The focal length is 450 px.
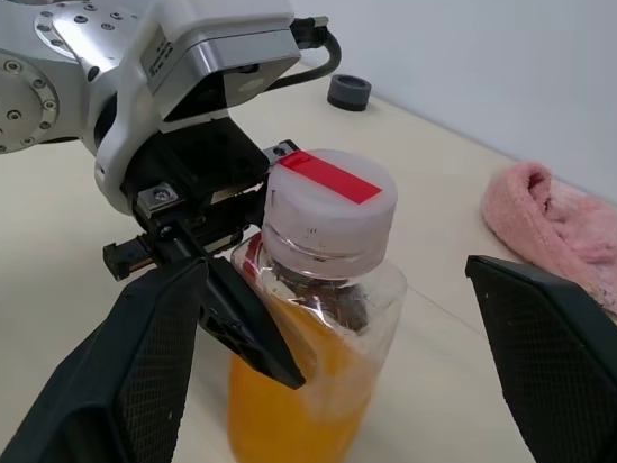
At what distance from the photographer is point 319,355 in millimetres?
147

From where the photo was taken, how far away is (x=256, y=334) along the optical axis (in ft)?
0.482

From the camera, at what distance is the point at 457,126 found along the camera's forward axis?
0.701 m

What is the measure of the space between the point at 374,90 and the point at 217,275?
676 millimetres

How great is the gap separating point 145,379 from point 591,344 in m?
0.066

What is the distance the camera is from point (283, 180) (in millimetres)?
140

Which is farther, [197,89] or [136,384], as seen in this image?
[197,89]

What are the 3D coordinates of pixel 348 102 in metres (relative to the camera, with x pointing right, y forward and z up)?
(0.060, 0.667, 0.194)

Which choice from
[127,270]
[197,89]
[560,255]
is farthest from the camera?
[560,255]

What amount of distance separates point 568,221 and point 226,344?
39.2 centimetres

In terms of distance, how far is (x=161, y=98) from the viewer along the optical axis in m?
0.152

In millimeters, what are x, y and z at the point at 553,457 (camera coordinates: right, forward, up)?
(40, 73, -37)

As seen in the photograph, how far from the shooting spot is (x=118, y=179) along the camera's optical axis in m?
0.184

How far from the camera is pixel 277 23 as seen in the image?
0.148m

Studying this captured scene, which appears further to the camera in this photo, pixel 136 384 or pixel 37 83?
pixel 37 83

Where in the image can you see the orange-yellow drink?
(287, 409)

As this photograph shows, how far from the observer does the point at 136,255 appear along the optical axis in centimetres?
18.5

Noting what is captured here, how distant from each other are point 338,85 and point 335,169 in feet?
1.835
